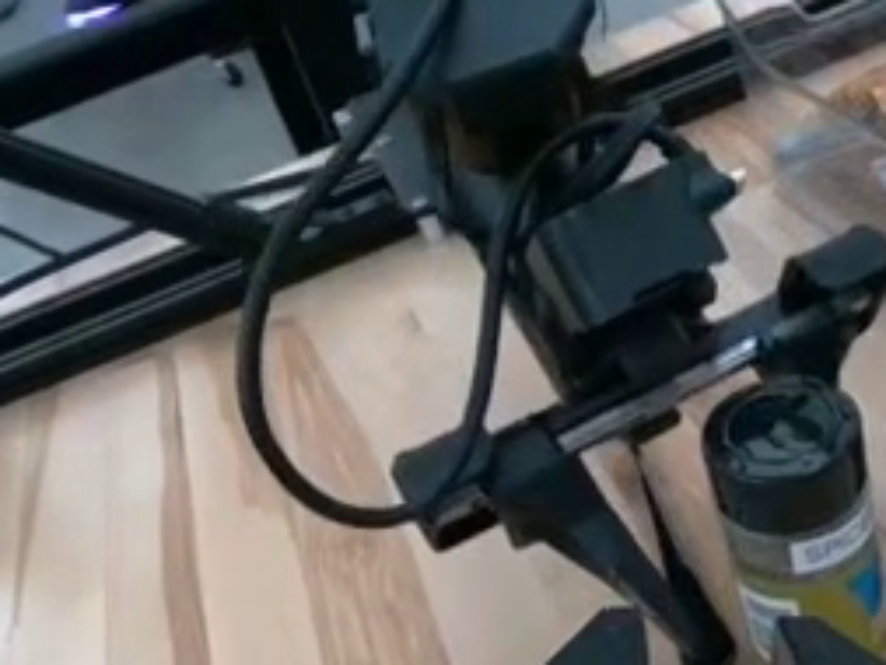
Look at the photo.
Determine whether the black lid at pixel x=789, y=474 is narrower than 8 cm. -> Yes.
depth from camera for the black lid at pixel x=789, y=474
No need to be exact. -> Estimated at 30 cm.
